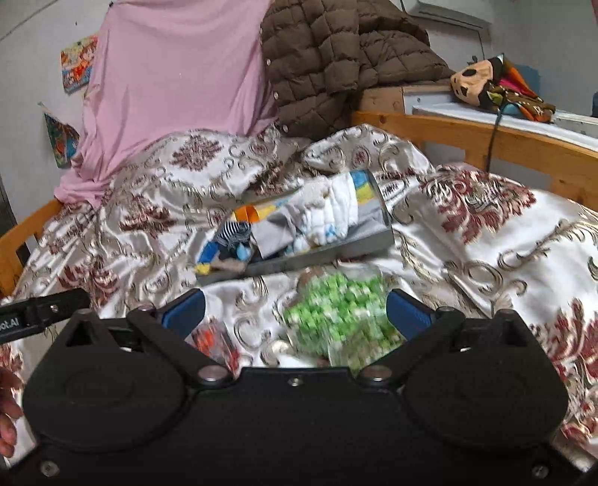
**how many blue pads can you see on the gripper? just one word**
two

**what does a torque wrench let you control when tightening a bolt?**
how much twisting force is applied

**What's the z-distance of the spot at (447,324) from the camera?**
7.9 centimeters.

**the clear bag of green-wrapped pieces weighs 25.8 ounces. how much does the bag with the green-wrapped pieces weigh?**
it weighs 25.8 ounces.

**Is the spot at (499,41) or the spot at (120,120) the nearer one?**
The spot at (120,120).

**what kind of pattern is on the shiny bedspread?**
dark red flowers and swirly scrolls

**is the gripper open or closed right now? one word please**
open

**Work out how far the shallow grey tray near (336,254) is from the camera's viewpoint.**
39.8 centimeters.

